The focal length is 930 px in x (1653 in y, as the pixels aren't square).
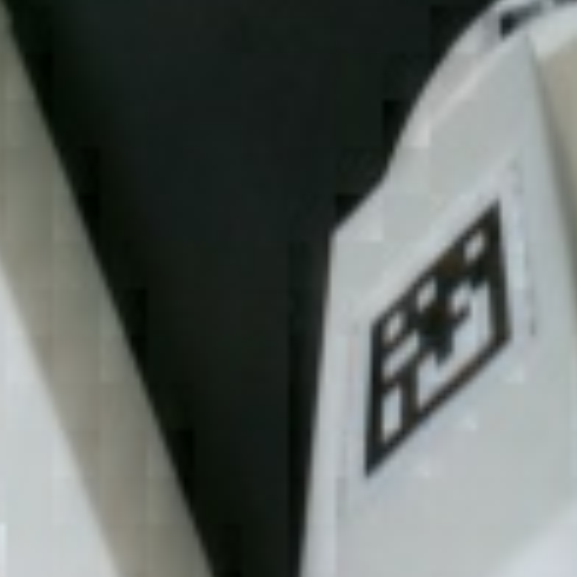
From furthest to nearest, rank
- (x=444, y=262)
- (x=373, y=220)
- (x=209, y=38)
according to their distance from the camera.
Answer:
(x=209, y=38) > (x=373, y=220) > (x=444, y=262)

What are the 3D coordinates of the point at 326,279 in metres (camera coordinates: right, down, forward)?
(0.008, -0.001, 0.189)

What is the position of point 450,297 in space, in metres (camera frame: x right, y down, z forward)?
(0.020, 0.001, 0.114)

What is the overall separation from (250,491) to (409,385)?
9.3cm

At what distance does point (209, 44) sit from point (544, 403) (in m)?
0.109

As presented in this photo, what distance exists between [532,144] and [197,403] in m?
0.098

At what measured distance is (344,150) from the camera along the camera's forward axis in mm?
184

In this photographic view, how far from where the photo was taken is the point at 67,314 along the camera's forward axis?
0.182 m

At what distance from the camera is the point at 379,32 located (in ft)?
0.586

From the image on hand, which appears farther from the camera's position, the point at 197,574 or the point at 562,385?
the point at 197,574

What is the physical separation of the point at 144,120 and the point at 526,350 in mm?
110

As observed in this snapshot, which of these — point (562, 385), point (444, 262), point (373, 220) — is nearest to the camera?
point (562, 385)

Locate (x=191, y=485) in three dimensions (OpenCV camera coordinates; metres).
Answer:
(-0.020, 0.023, 0.202)

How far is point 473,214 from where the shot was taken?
0.119 m

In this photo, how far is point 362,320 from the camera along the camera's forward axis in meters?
0.127

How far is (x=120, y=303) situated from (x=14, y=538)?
3.5 centimetres

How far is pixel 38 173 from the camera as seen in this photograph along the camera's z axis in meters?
0.186

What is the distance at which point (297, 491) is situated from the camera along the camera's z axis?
7.78 inches

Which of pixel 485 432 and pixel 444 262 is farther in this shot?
pixel 444 262

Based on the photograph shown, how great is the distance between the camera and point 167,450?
20.1 centimetres

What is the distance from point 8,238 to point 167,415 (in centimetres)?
4.1

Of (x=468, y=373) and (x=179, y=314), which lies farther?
(x=179, y=314)

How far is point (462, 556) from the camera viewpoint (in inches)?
3.46
